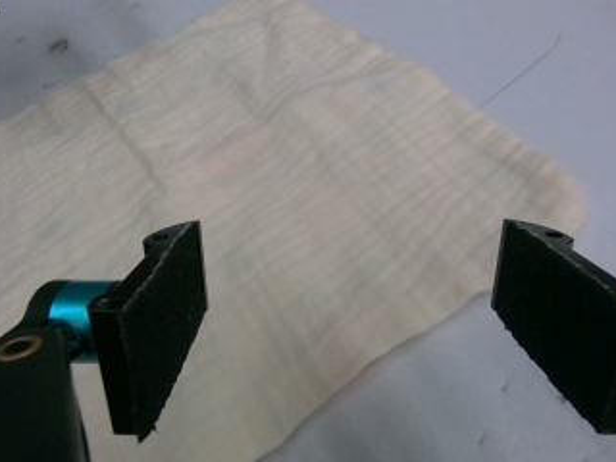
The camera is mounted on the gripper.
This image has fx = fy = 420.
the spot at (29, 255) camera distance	21.8 centimeters
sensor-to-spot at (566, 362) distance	7.8 centimeters
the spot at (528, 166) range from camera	19.0 centimeters
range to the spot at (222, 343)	17.0 centimeters
